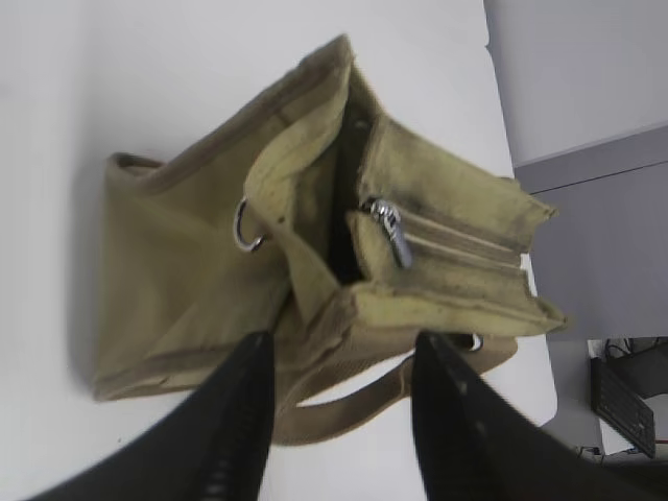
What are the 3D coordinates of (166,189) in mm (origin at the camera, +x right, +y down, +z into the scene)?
(-89, -23, 274)

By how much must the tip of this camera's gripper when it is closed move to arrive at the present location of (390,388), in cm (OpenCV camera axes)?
(3.3, 6.4, 19.6)

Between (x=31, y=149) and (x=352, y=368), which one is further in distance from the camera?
(x=31, y=149)

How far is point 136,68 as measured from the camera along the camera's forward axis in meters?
0.374

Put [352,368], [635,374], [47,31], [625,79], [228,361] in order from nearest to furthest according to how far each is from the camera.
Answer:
[228,361], [352,368], [47,31], [625,79], [635,374]

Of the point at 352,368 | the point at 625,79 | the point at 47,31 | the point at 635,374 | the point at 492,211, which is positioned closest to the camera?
the point at 352,368

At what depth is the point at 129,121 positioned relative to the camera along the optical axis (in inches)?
14.28

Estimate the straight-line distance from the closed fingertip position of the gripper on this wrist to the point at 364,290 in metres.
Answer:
0.065

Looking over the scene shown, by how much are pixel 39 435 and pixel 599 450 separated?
1346mm

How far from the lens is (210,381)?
0.093 m

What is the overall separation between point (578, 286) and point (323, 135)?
3.881 ft

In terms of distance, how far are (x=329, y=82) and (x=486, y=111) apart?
66.2 cm

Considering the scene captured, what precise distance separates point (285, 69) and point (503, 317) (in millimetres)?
317

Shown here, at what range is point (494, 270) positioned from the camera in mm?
300

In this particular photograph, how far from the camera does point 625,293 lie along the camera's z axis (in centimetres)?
115.8

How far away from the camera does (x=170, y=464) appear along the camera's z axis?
6.8 centimetres

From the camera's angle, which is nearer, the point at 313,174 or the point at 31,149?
the point at 313,174

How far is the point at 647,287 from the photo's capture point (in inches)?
44.51

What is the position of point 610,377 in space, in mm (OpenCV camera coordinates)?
(700, 365, 1315)

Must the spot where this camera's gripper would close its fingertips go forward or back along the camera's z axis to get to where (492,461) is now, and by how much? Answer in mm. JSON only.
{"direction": "back", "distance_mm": 51}

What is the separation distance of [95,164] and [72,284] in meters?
0.080

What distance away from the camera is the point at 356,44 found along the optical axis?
0.577 metres

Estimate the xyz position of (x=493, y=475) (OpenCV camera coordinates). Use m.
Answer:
(0.021, 0.031, 0.067)

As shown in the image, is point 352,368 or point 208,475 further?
point 352,368

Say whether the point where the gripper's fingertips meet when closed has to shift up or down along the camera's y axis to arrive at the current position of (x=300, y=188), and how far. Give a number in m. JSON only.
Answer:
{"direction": "up", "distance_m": 0.049}

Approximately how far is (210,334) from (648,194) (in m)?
1.165

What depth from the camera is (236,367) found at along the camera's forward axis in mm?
98
